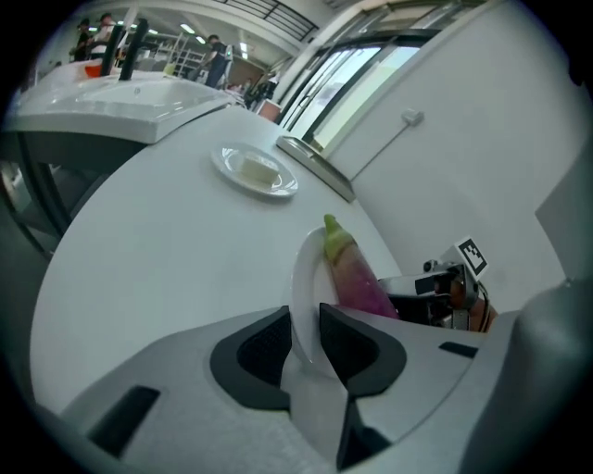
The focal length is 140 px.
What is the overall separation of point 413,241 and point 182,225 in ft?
2.23

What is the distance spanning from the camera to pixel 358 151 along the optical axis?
0.72 meters

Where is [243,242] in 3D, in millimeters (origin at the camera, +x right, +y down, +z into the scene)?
(-57, 5, 135)

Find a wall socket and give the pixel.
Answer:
(411, 118)

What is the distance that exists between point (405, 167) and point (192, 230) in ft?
2.60

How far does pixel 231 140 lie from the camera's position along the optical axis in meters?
0.25

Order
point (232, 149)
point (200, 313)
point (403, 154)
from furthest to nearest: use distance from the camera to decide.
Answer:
1. point (403, 154)
2. point (232, 149)
3. point (200, 313)

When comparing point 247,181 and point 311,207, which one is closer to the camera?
point 247,181

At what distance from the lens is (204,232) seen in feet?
0.37

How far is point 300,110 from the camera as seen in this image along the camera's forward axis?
6.251 feet

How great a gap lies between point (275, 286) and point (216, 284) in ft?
0.17

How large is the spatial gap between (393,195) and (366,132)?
450 millimetres

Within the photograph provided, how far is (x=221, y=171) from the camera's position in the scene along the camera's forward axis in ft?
0.53

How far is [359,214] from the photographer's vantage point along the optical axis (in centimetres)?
44.9

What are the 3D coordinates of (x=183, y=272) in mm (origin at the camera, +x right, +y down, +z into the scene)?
(-88, 27, 87)

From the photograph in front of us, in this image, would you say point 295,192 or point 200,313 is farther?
point 295,192

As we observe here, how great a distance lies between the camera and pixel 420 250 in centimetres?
45.4

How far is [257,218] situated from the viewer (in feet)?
0.54
